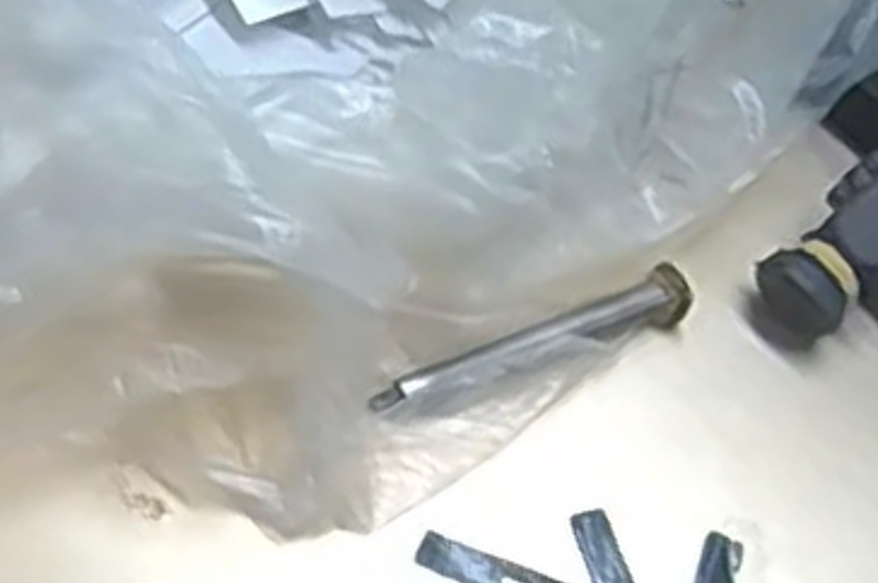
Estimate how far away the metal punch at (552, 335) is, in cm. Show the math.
Edge pixels: (379, 414), (687, 279)
Actual size ~ 9.4 cm
Apparent size = sqrt((687 - 379)**2 + (414 - 279)**2) = 336 px
Focal length ~ 1420 px
Depth = focal length * actual size / apparent size = 1420 * 9.4 / 336 = 39.7 cm
